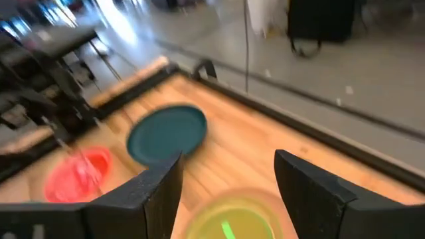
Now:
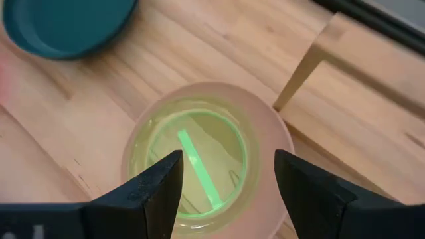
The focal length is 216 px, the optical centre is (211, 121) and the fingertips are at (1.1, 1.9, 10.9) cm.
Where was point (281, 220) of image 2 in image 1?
out of view
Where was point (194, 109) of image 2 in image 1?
[234, 206]
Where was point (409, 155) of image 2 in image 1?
out of view
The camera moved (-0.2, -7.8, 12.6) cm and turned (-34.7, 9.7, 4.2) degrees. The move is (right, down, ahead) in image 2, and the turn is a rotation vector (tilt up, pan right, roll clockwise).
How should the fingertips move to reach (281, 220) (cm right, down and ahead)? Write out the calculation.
Same point in image 1: out of view, so can't triangulate
Estimated depth: about 22.0 cm
Right of the camera: about 7.2 cm
Down from the camera: about 10.3 cm
Offset = (right, down, depth) - fingertips = (7.2, 10.3, 22.0) - (1.1, 1.9, 10.9) = (6.1, 8.4, 11.1) cm
Would the fingertips close on that exact spot? no
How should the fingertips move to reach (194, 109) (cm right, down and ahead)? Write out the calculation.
Same point in image 1: (234, 206)
Lens distortion: small
Without the rotation = (234, 206) rotated by (34.7, -9.7, -4.2) degrees = (197, 70)
Shift in y = 70 - 109 = -39 px
Pixels from centre = 70 - 121 = -51 px
Depth = (focal length * move down - pixels from centre * move ahead) / shift = (216 * (-7.8) - (-51) * 12.6) / (-39) = (-1684.8 - (-642.6)) / (-39) = -1042.2 / (-39) = 26.7 cm
Right of the camera = (x - centre x) * depth / focal length = (194 - 211) * 26.7 / 216 = -2.1 cm
Down from the camera = (y - centre y) * depth / focal length = (109 - 121) * 26.7 / 216 = -1.5 cm
Offset = (right, down, depth) - fingertips = (-2.1, -1.5, 26.7) - (1.1, 1.9, 10.9) = (-3.2, -3.4, 15.8) cm
Would the fingertips close on that exact spot? no
